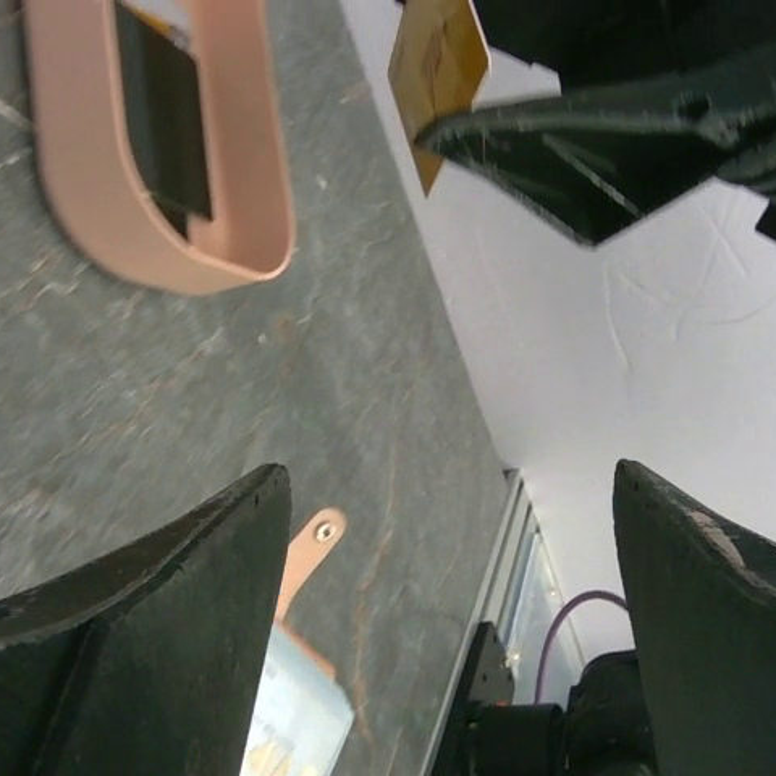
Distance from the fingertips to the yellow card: 13cm.
